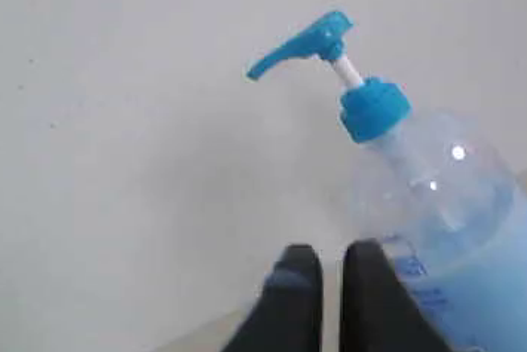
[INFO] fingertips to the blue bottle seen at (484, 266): 23.5 cm
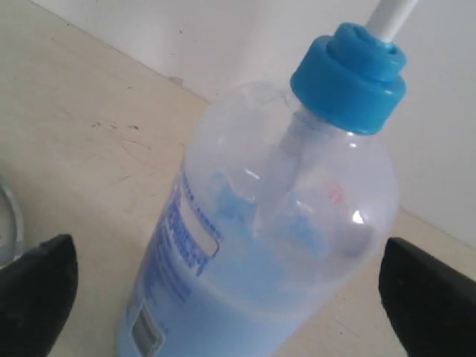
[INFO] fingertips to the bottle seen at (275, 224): 1.9 cm
